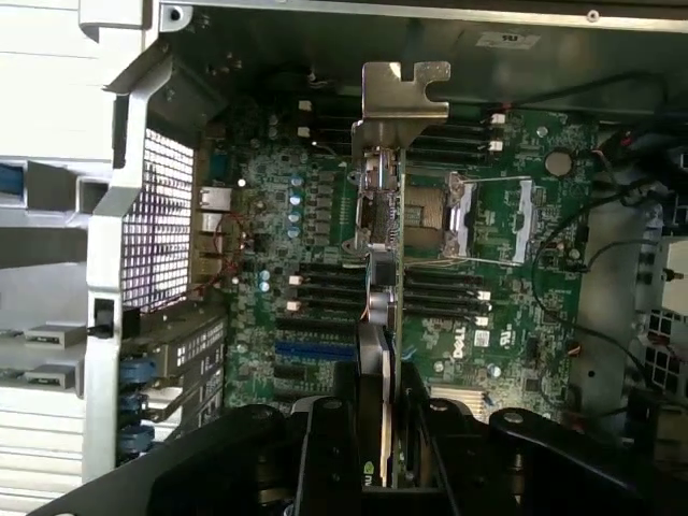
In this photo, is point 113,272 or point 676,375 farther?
point 676,375

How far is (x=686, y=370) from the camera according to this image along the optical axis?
0.983 ft

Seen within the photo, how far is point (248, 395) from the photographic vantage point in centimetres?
36.0

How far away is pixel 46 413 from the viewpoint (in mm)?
388

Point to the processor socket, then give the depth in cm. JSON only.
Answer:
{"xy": [474, 220], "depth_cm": 33.4}

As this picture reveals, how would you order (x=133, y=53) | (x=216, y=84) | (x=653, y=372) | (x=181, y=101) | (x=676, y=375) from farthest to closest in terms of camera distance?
1. (x=653, y=372)
2. (x=676, y=375)
3. (x=216, y=84)
4. (x=181, y=101)
5. (x=133, y=53)

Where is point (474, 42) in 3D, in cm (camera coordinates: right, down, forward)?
(7.2, -12.1, 23.1)

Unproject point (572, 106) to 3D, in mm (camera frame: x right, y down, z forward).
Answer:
(173, -118, 317)

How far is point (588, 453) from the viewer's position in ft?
0.287

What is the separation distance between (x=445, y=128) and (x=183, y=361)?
0.256 meters

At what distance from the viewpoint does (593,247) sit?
34.5cm

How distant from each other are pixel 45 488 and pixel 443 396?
0.380 m

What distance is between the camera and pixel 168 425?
0.259 meters

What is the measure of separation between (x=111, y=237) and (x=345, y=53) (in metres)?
0.172

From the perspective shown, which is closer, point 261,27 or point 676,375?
point 261,27

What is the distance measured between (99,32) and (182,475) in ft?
0.693

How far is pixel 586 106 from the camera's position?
1.030 ft

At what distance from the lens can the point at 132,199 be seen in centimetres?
20.7
